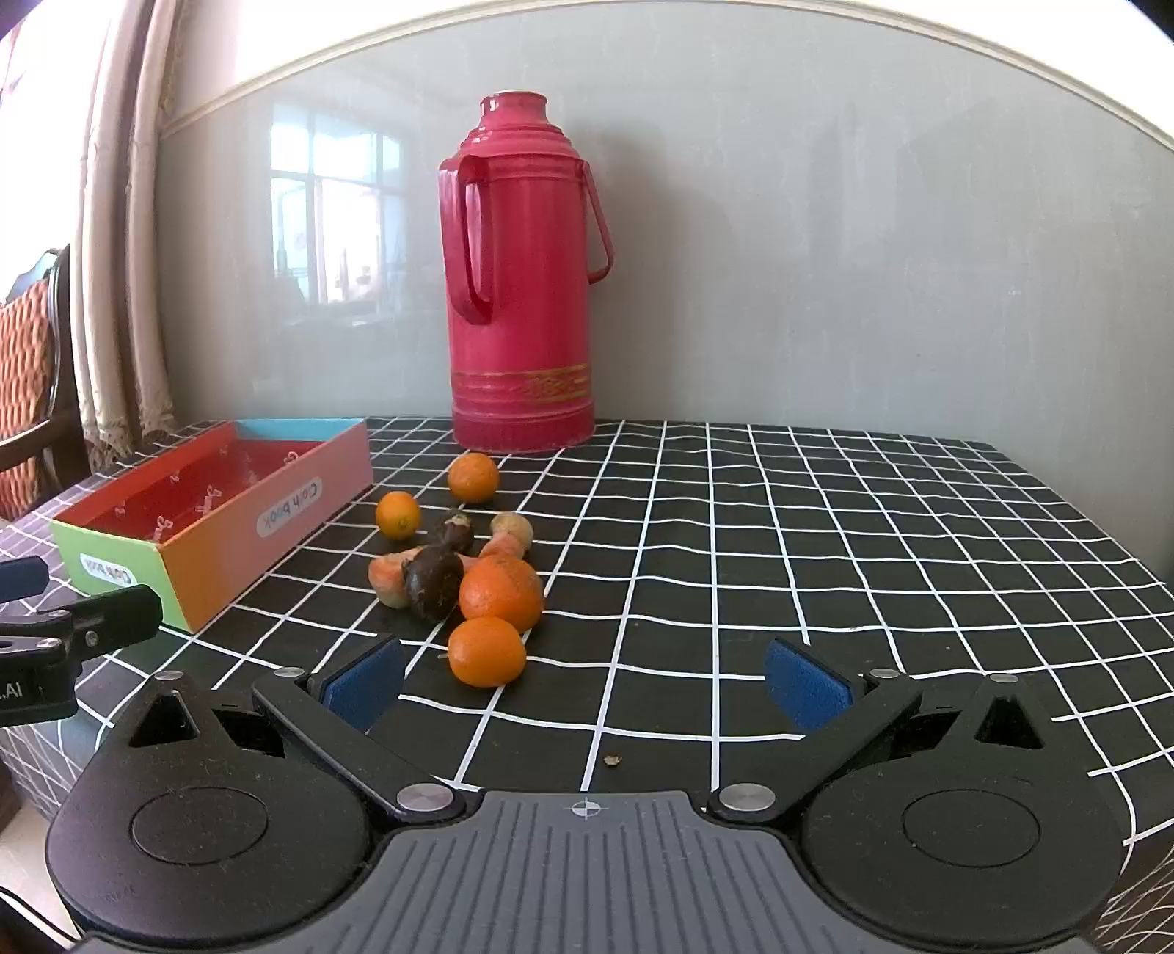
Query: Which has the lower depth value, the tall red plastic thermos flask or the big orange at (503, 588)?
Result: The big orange
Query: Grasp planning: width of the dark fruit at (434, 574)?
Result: Roughly 0.029 meters
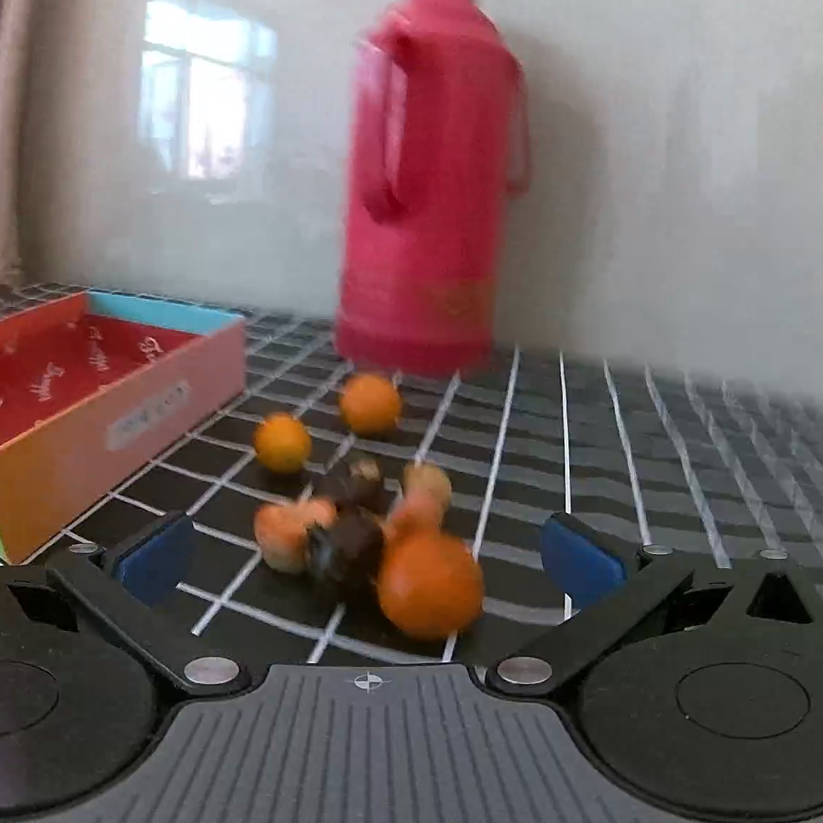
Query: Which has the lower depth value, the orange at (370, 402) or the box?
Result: The box
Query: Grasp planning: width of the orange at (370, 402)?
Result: Roughly 0.040 meters
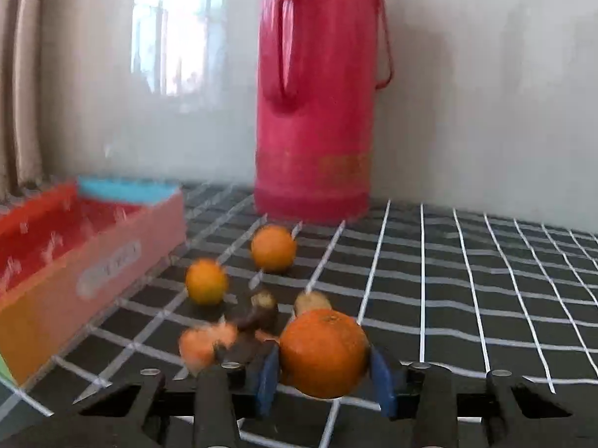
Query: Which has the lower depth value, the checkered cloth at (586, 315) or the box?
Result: The box
